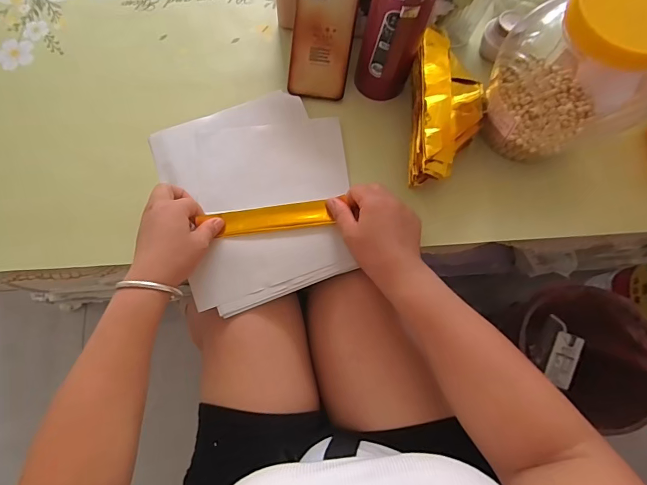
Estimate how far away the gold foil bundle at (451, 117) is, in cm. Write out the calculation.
Opposite edges: (429, 27), (422, 183)
Real size ≈ 19.2 cm
Size in the image = √((429 − 422)² + (183 − 27)²) = 156 px
Focal length ≈ 390 px
Distance = focal length × real size / size in the image = 390 × 19.2 / 156 = 48.0 cm
